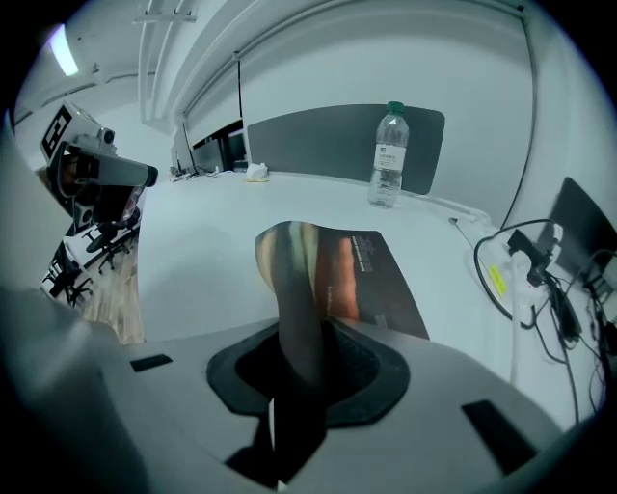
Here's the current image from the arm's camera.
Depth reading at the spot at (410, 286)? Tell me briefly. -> About 5.5 in.
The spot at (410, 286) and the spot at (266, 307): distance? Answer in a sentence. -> It comes to 6.0 in.
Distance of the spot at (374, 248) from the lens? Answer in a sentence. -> The camera is 7.5 in from the spot at (374, 248).
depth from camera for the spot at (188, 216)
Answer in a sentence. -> It's 12.7 in away.
